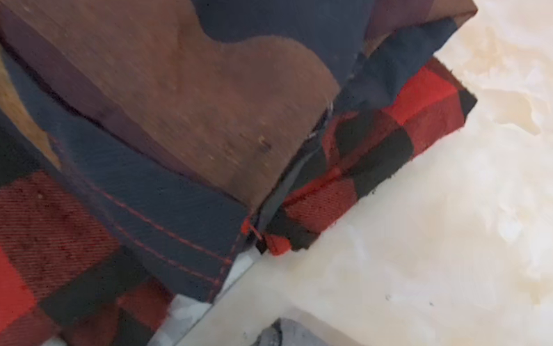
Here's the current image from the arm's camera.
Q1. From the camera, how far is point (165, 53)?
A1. about 14.1cm

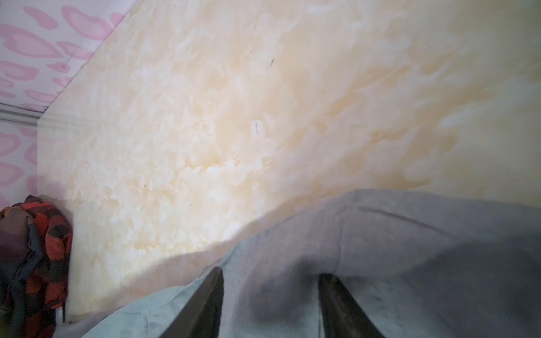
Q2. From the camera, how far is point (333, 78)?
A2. about 12.4cm

